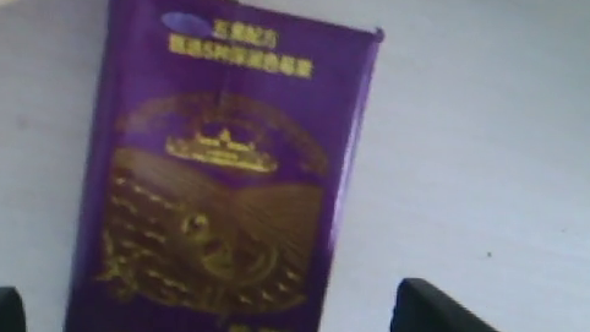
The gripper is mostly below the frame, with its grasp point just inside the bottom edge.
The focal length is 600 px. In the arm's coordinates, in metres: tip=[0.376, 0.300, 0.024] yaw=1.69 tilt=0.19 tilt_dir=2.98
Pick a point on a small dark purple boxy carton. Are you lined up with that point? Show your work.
Small dark purple boxy carton: pixel (231, 101)
Spot straight below the gripper: (207, 324)
Gap right in the picture ≈ 0.002 m
Gap up in the picture ≈ 0.045 m
Picture right, in the arm's axes = (cos(yaw), sin(yaw)) = (cos(1.69), sin(1.69)) = (-0.119, 0.993)
Picture up, in the arm's axes = (-sin(yaw), cos(yaw)) = (-0.993, -0.119)
Move = gap right × picture right + gap up × picture up = 0.002 × (-0.119, 0.993) + 0.045 × (-0.993, -0.119) = (-0.045, -0.003) m
New position = tip + move = (0.376, 0.300) + (-0.045, -0.003) = (0.331, 0.297) m
Distance to move = √((-0.045)² + (-0.003)²) = 0.045 m
Lined up (within 0.02 m)? 0.045 ≥ 0.02, so no
